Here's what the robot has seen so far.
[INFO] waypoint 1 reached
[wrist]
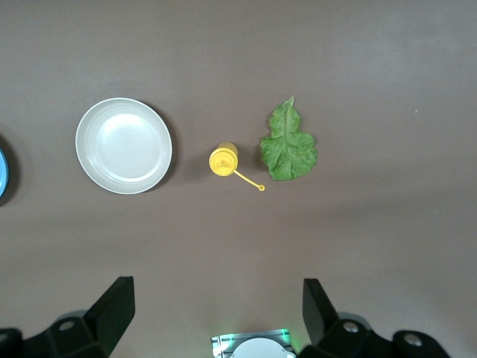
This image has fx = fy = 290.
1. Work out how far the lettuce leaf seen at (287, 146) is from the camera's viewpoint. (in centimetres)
approx. 60.1cm
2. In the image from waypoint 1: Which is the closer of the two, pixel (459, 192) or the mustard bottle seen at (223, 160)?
the mustard bottle seen at (223, 160)
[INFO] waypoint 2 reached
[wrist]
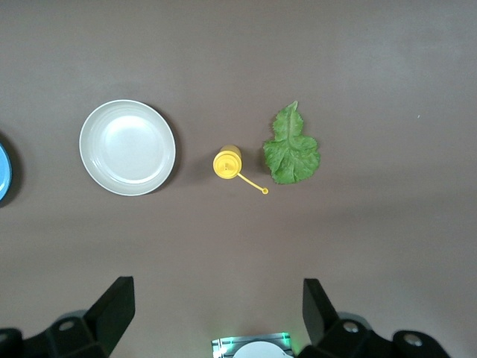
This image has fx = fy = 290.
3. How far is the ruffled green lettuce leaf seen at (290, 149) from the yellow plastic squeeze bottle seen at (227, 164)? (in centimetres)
approx. 18.7cm
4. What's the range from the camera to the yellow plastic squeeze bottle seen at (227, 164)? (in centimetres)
approx. 47.1cm
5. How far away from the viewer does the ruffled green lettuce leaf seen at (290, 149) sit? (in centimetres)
approx. 60.3cm
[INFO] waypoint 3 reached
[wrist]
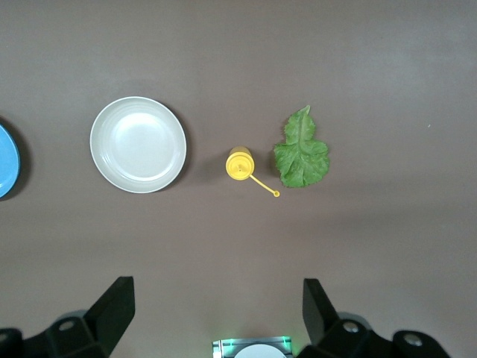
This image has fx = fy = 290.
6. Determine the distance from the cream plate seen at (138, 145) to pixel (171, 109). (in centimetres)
approx. 10.5cm
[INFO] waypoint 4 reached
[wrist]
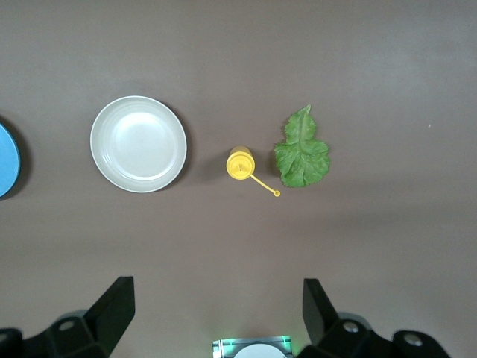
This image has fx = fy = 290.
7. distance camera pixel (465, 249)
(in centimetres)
approx. 66.5cm
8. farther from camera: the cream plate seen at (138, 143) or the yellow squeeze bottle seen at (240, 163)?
the cream plate
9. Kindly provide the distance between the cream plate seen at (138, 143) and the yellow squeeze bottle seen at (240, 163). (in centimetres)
approx. 26.0cm
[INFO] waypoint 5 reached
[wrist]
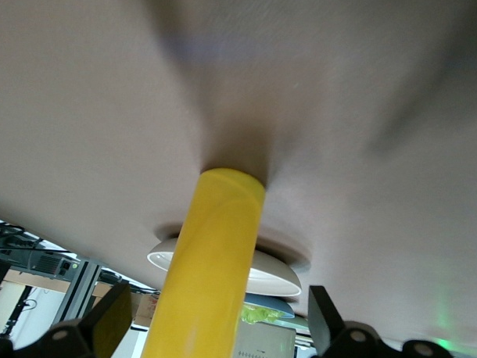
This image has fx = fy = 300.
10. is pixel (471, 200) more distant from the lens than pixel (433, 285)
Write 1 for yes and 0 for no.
0
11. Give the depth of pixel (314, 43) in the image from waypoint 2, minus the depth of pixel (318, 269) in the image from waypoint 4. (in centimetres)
-10.3cm
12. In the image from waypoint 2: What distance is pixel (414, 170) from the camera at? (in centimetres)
approx. 62.8cm
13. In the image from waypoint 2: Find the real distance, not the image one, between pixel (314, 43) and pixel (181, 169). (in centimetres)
approx. 37.5cm
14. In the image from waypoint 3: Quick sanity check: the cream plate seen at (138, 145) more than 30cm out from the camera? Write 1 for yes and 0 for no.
1
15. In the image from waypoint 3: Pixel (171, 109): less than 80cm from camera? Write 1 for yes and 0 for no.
1
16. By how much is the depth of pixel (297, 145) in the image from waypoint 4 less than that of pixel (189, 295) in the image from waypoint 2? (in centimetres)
9.1cm
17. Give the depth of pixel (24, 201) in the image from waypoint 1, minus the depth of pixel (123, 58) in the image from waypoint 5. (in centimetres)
51.6cm
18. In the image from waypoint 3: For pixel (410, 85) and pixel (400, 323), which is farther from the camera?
pixel (400, 323)
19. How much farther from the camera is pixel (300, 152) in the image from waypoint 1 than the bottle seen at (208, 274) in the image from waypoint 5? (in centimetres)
44.7cm
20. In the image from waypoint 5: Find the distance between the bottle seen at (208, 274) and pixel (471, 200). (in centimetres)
approx. 14.8cm
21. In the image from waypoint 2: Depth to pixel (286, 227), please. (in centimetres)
approx. 65.6cm
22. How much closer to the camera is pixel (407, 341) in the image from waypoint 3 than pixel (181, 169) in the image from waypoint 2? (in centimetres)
53.1cm
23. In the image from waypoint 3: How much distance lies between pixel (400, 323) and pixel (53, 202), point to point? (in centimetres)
approx. 87.3cm
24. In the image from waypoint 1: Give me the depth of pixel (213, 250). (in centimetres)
approx. 66.9cm
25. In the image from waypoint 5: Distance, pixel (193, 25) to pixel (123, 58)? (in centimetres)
approx. 3.8cm
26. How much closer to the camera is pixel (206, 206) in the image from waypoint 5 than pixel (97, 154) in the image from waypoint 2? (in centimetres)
42.9cm
